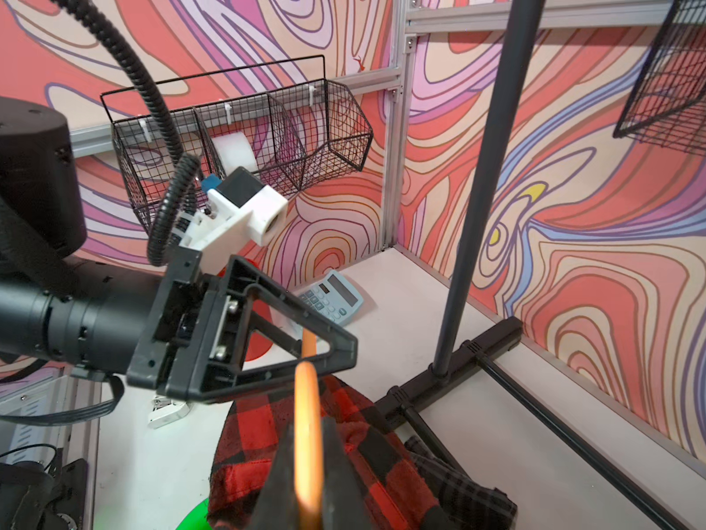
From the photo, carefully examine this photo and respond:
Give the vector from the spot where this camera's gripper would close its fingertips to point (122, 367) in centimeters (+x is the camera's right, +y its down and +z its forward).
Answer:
(-11.7, 0.1, 5.0)

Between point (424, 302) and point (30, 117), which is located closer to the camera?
point (30, 117)

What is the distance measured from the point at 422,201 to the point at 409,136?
142 mm

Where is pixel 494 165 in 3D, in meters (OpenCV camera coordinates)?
(0.131, -0.088, 0.302)

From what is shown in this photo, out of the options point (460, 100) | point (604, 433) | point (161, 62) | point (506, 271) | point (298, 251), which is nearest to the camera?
point (161, 62)

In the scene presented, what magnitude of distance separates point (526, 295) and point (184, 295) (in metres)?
0.616

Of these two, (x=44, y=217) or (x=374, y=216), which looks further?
(x=374, y=216)

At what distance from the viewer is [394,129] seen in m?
0.693

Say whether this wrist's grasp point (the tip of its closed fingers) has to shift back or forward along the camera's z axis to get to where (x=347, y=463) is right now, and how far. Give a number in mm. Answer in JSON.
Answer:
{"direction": "back", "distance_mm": 23}

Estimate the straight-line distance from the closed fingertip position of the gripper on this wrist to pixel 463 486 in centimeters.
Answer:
24.5

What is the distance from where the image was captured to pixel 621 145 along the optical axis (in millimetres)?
435

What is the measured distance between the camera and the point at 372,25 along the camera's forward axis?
56.4 centimetres

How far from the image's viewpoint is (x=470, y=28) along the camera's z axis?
1.637 ft

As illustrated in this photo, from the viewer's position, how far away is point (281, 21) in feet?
1.554

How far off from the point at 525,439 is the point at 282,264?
540 mm

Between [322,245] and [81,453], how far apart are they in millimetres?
579

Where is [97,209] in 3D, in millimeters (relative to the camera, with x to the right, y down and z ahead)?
(-425, -87, 438)

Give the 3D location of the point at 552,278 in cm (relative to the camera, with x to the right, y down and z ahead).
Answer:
(33.6, 2.1, 56.0)

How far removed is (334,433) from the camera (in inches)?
3.17

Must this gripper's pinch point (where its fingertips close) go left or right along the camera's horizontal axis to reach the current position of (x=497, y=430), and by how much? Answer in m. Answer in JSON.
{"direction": "right", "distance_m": 0.215}

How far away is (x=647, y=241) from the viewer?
0.447 m

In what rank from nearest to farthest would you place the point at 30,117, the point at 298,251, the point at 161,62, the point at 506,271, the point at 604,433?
the point at 30,117 → the point at 161,62 → the point at 604,433 → the point at 506,271 → the point at 298,251

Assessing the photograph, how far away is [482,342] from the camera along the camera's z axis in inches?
21.48

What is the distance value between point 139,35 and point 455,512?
2.100 feet

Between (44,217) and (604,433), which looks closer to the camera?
(44,217)

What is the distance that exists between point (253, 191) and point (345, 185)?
0.523m

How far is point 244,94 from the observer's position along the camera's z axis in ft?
1.593
